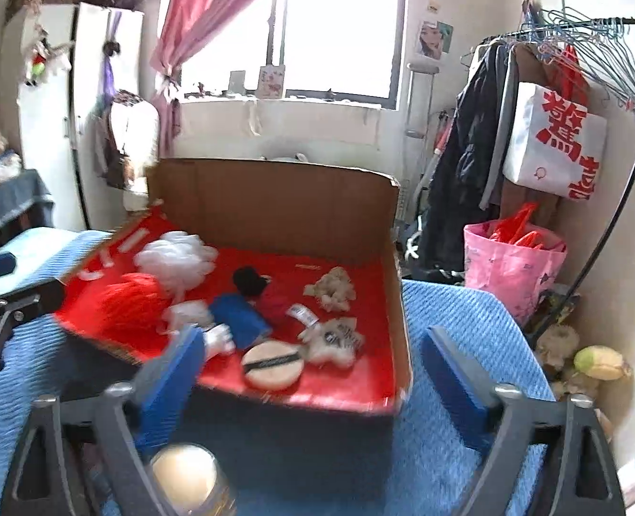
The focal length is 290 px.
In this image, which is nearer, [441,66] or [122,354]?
[122,354]

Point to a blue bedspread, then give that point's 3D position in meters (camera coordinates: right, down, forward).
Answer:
(457, 326), at (0.175, 0.086, 0.335)

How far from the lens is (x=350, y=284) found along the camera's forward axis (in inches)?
14.39

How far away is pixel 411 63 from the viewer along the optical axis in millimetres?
1388

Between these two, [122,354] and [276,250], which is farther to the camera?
[276,250]

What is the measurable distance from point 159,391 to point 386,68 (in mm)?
1991

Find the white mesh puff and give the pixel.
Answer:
(177, 259)

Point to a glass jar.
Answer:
(191,486)

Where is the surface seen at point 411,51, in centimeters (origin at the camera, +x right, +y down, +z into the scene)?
(56.5, -121.0, 136.5)

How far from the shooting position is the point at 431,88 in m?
1.416

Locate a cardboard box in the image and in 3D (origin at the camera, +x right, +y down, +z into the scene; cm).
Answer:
(294, 201), at (-3.2, -7.7, 39.8)

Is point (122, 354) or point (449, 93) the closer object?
point (122, 354)

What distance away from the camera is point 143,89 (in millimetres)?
1653

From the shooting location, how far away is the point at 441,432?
0.695ft

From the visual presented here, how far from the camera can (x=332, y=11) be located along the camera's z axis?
140.3cm

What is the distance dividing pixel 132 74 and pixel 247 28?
896 mm

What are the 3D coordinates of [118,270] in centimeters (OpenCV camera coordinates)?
(-26.0, 1.9, 32.4)

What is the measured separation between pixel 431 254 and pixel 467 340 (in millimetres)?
858

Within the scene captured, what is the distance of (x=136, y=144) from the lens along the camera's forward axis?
1547 mm

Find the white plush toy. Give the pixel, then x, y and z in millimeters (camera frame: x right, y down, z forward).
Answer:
(335, 338), at (18, 80, 290)

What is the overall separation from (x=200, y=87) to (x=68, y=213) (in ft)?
4.067

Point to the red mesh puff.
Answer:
(131, 304)

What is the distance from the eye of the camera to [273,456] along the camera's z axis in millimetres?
191
